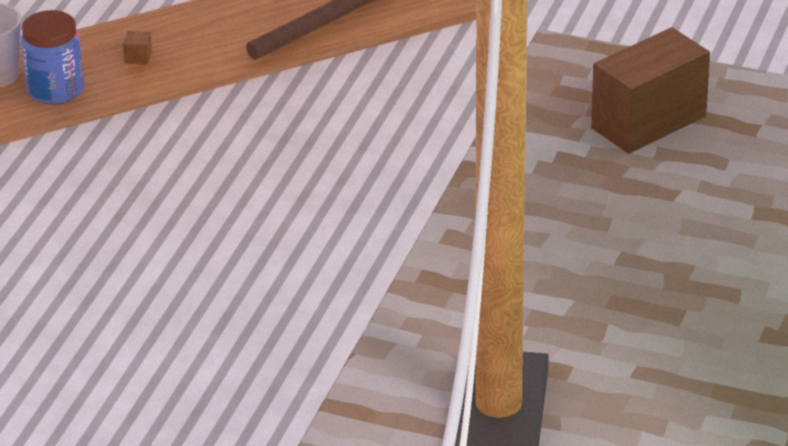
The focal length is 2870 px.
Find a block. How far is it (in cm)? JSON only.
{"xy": [650, 89], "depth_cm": 195.9}
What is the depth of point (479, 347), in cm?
171.8
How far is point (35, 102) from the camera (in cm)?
363.0
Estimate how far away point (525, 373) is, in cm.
177.4
